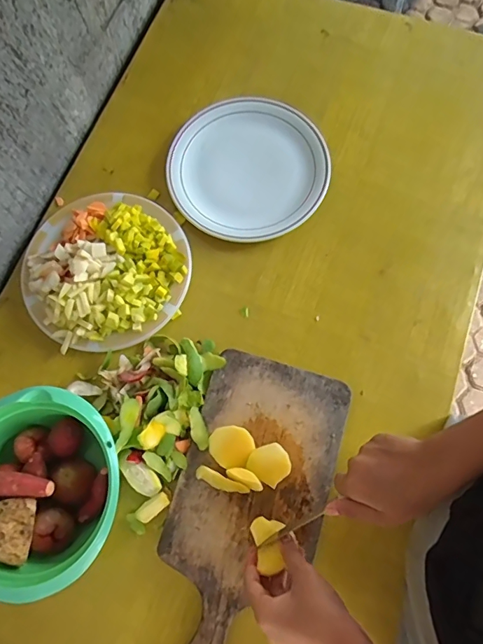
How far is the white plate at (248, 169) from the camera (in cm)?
64.2
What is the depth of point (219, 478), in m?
0.506
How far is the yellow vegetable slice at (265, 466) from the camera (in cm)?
51.0
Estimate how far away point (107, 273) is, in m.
0.567
